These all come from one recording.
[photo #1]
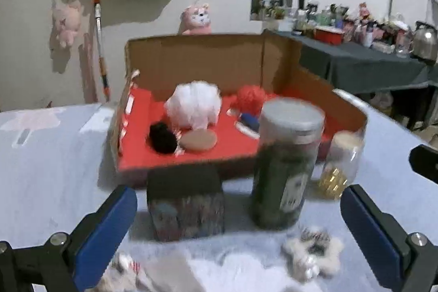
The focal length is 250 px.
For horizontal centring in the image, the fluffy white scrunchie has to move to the left.
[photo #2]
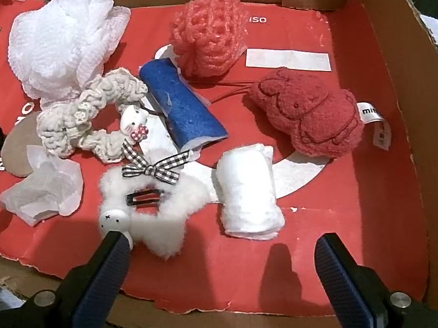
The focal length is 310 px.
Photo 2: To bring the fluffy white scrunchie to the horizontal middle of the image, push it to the right.
